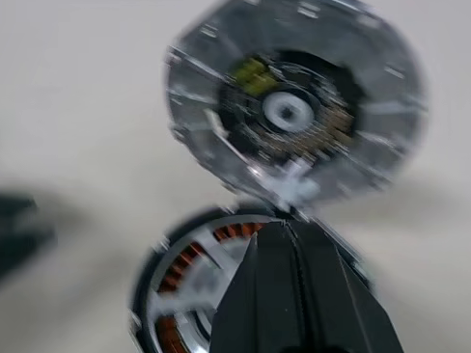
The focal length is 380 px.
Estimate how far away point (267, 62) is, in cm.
13.5
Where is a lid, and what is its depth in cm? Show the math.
Pixel: (295, 93)
Opposite edges: (173, 121), (416, 64)
Apparent span = sqrt((416 - 173)^2 + (121 - 64)^2) = 250 px
Real span ≈ 9.0 cm
Distance from the camera = focal length * real span / apparent span = 380 * 9.0 / 250 = 13.7 cm
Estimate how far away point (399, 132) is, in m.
0.135
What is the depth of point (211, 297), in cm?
15.3
